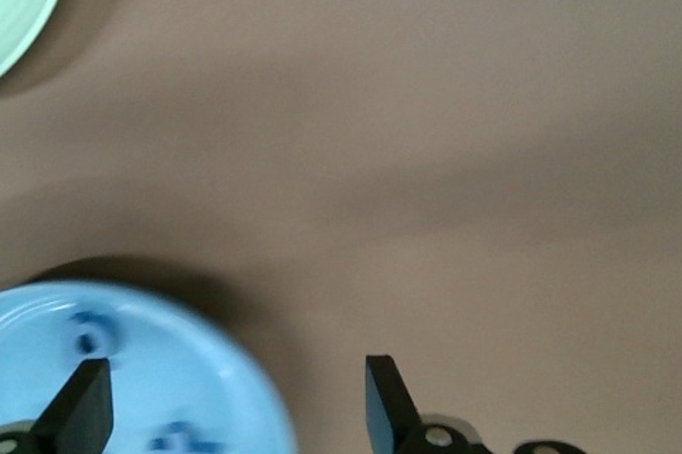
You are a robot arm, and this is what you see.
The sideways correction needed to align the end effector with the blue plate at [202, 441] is 0.026 m left.
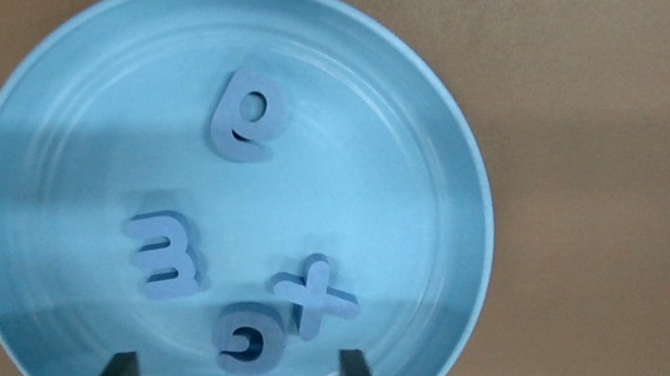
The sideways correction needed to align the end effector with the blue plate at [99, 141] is 0.056 m left.
